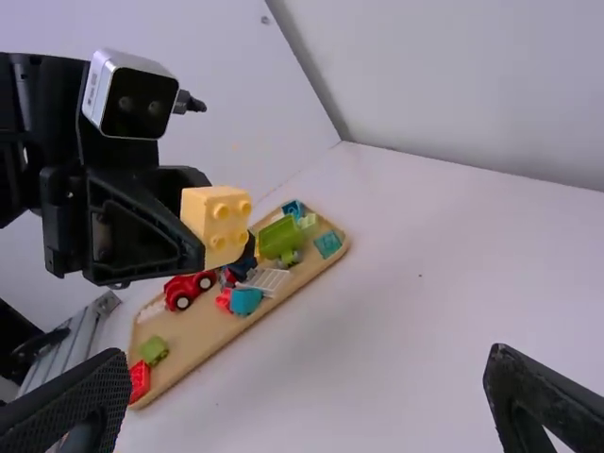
- Of the point at (167, 426) and the point at (65, 42), which lies nearer to the camera?
= point at (167, 426)
- distance camera the point at (366, 59)
[inches] Just the number.
= 25.0
- Give the depth of the point at (511, 168) relative to the camera. [inches] Just the number.
= 19.4
- How far from the point at (272, 198) is the point at (469, 426)? [inches] Just the number.
= 25.3
